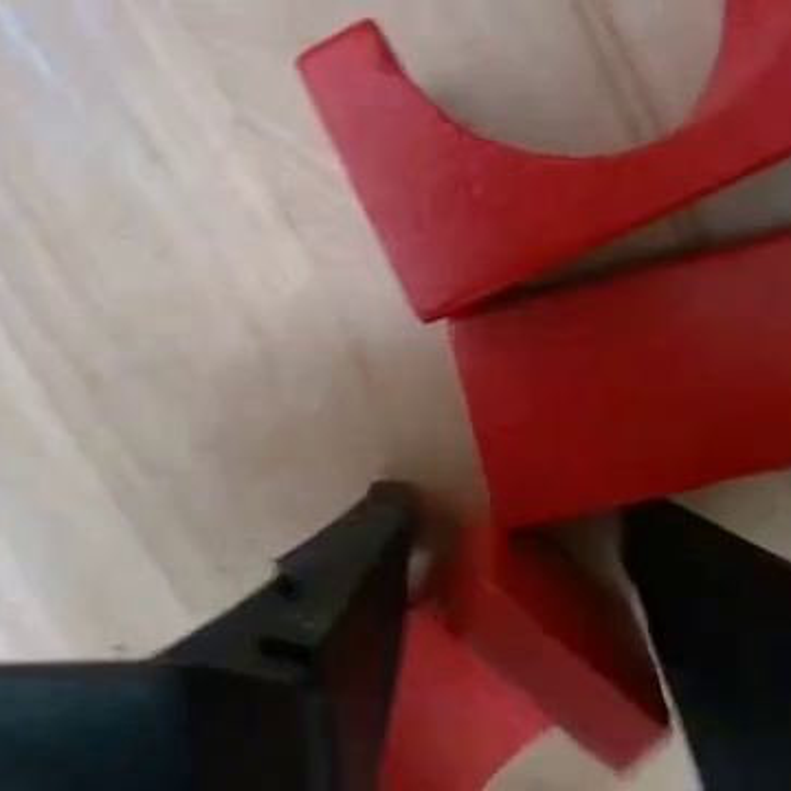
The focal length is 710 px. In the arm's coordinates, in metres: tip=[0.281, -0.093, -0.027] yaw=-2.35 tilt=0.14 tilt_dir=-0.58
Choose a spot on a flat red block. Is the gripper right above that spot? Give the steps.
Flat red block: at (715, 361)
Where the gripper would land: (543, 526)
Offset right in the picture ≈ 0.015 m
Offset up in the picture ≈ 0.030 m
Picture right, in the arm's axes = (cos(yaw), sin(yaw)) = (cos(-2.35), sin(-2.35)) = (-0.703, -0.711)
Picture up, in the arm's axes = (-sin(yaw), cos(yaw)) = (0.711, -0.703)
Move = offset right · picture right + offset up · picture up = 0.015 · (-0.703, -0.711) + 0.030 · (0.711, -0.703) = (0.011, -0.032) m
Goal = tip + move = (0.281, -0.093) + (0.011, -0.032) = (0.292, -0.125) m
Length of the move = √(0.011² + (-0.032)²) = 0.034 m
Lined up (within 0.02 m)? 0.034 ≥ 0.02, so no
